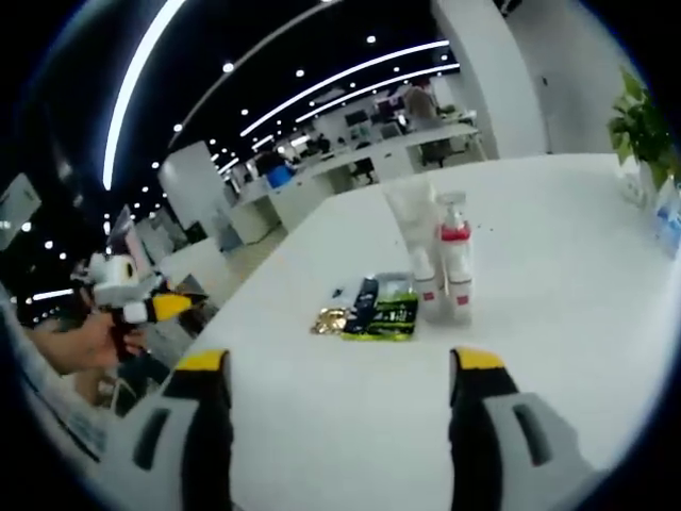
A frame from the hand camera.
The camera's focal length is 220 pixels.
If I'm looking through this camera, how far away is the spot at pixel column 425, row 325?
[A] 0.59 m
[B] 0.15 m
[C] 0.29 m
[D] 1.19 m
[C]
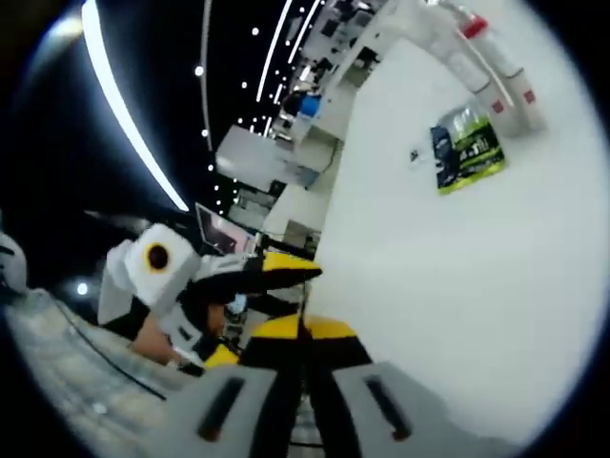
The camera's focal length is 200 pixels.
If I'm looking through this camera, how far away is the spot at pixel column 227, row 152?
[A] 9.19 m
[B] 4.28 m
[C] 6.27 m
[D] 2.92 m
[B]
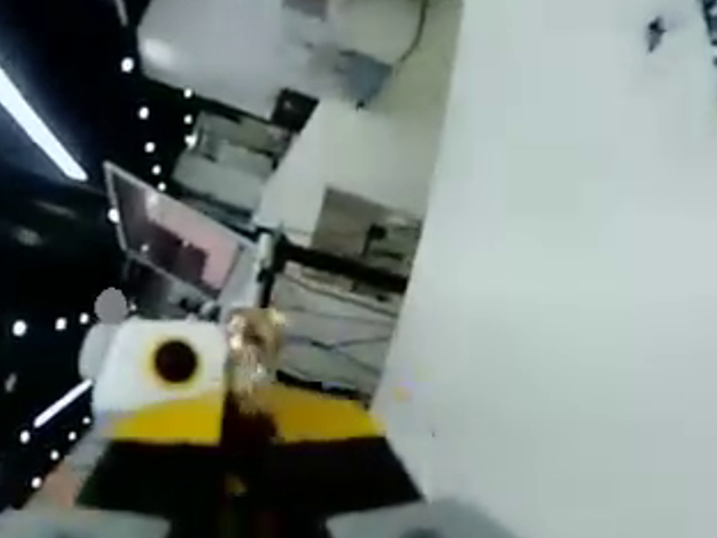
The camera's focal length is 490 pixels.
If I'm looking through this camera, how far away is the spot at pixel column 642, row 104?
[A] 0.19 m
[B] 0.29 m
[B]
